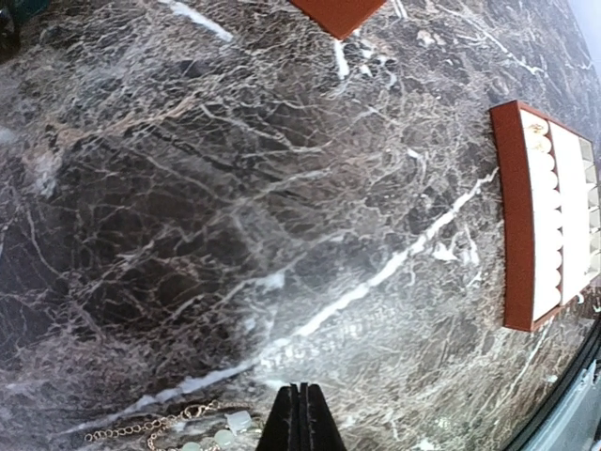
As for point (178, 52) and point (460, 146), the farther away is point (460, 146).
